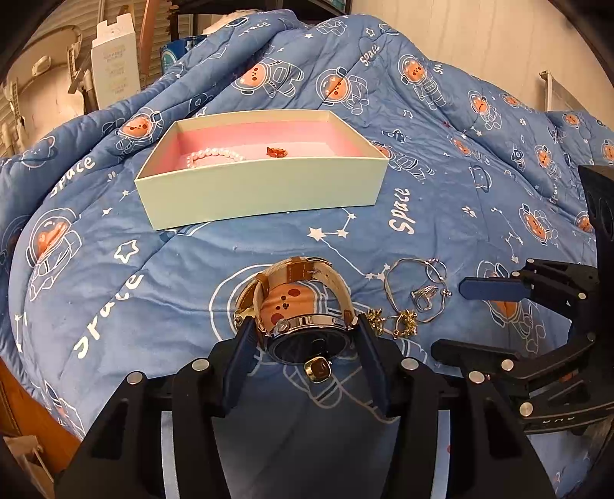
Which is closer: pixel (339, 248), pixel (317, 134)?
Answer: pixel (339, 248)
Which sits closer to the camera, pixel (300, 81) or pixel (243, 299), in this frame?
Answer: pixel (243, 299)
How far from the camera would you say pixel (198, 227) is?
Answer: roughly 17.0 centimeters
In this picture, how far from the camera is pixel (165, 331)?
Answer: roughly 11.0 centimeters
